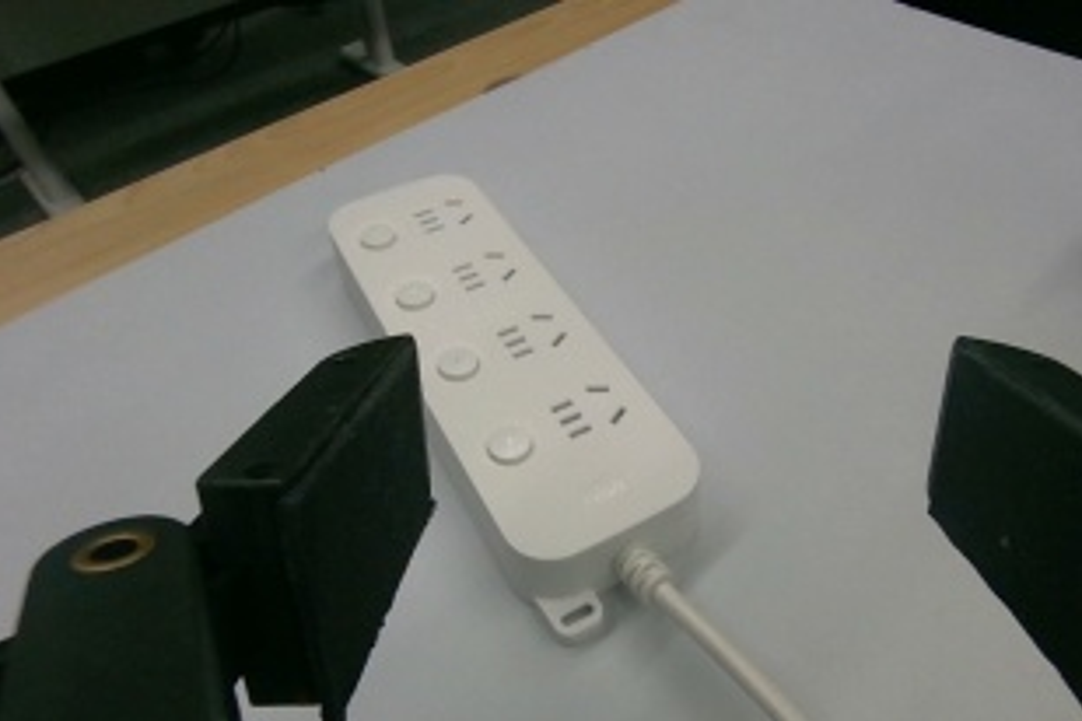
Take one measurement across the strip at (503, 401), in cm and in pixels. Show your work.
Physical span ≈ 6.6 cm
Opposite edges: (443, 433), (608, 347)
Apparent span = √((608 − 443)² + (433 − 347)²) = 186 px
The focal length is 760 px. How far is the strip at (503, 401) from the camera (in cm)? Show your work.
Distance = focal length × physical span / apparent span = 760 × 6.6 / 186 = 27.0 cm
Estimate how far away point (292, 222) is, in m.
0.372
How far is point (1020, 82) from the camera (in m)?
0.465
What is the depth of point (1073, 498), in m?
0.080
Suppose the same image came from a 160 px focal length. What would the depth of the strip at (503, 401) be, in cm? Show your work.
Distance = focal length × physical span / apparent span = 160 × 6.6 / 186 = 5.7 cm
